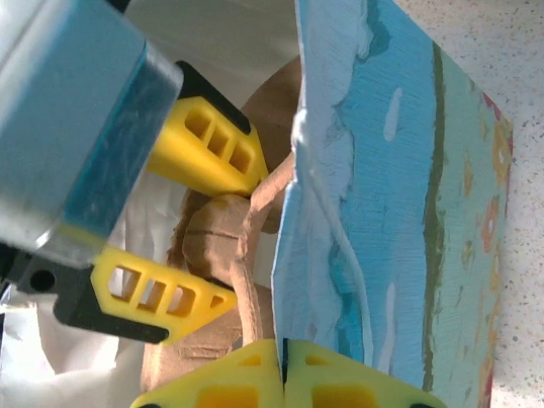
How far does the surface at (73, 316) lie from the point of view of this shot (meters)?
About 0.114 m.
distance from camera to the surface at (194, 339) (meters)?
About 0.159 m.
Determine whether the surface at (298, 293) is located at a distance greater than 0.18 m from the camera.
No.
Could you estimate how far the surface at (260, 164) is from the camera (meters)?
About 0.163 m.
